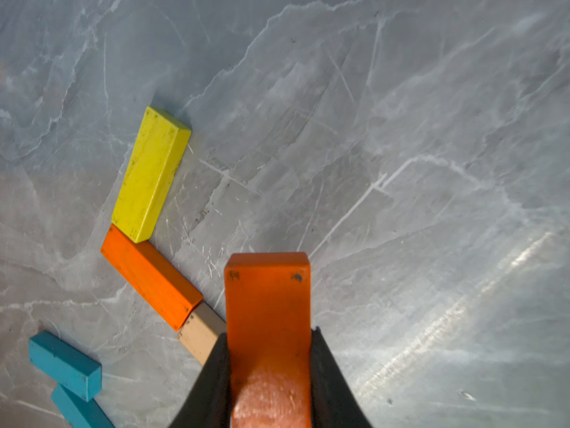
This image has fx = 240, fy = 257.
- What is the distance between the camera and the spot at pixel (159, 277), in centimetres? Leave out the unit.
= 18
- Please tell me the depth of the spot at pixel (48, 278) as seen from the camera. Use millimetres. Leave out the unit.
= 244
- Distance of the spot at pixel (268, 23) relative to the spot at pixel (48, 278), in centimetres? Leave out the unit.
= 31
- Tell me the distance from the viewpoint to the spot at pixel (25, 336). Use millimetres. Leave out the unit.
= 277
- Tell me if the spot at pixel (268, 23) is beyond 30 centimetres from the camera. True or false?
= false
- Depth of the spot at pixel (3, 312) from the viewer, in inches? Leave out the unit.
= 11
